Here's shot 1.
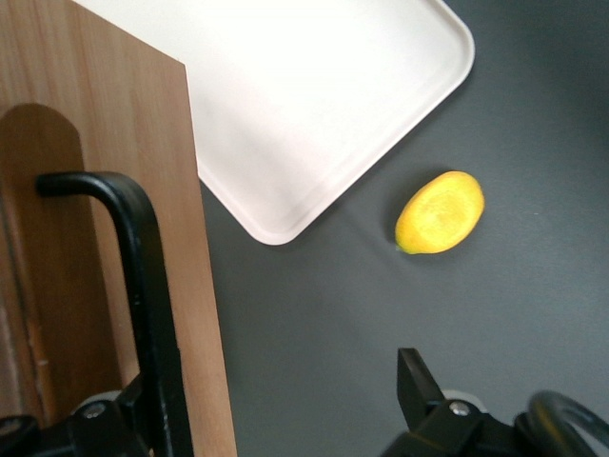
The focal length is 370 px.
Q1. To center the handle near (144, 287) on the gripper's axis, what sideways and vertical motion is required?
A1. Left by 0.039 m / up by 0.042 m

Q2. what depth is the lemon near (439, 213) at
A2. 0.313 m

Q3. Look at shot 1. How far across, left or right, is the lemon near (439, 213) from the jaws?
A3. Right by 0.121 m

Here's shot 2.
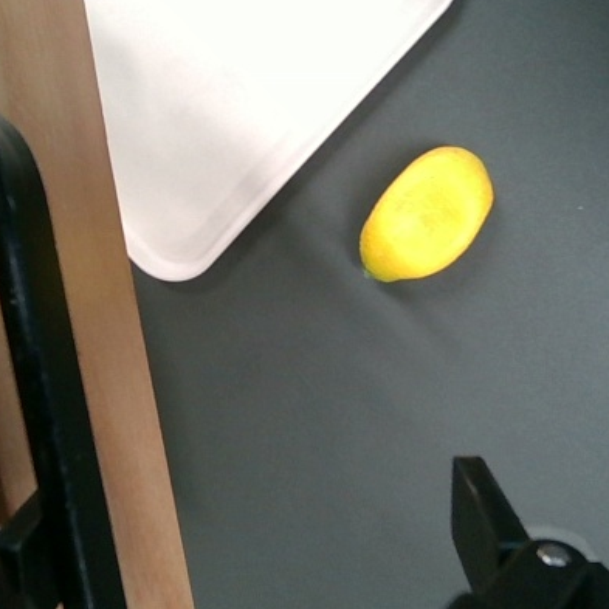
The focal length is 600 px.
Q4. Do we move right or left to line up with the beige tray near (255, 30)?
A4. Left

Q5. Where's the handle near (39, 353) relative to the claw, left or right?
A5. Left

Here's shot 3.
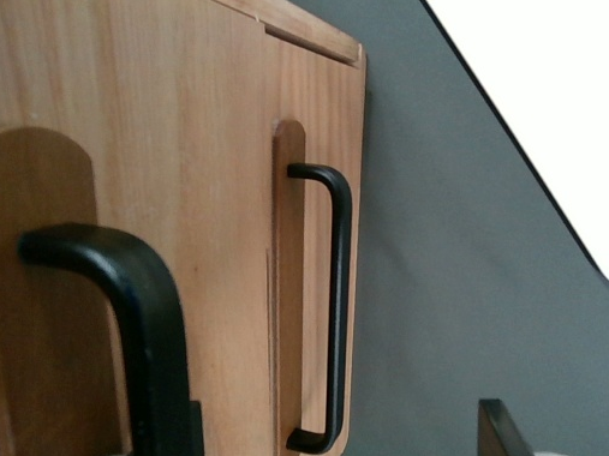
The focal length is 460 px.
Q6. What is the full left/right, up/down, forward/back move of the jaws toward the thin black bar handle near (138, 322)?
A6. Left by 0.040 m / up by 0.044 m / back by 0.048 m

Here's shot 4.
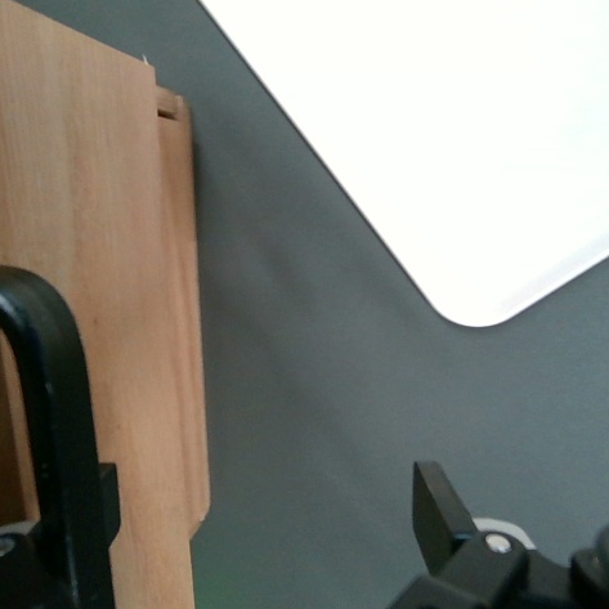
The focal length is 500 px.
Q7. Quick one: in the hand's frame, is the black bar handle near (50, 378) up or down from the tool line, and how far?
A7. Up by 0.043 m

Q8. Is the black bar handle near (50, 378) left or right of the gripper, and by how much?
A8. Left by 0.040 m

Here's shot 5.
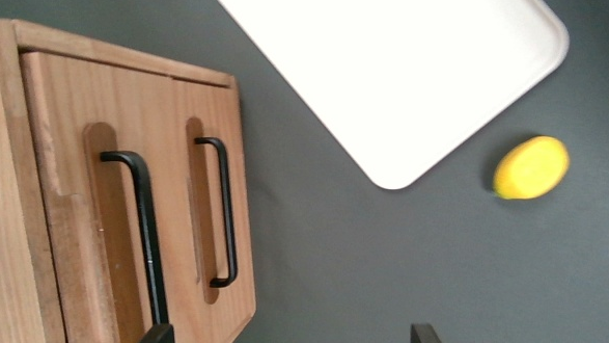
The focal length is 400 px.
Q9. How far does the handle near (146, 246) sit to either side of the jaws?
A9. Left by 0.117 m

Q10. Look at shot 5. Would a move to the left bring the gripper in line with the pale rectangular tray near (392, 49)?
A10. No

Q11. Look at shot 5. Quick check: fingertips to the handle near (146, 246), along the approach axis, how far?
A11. 0.146 m

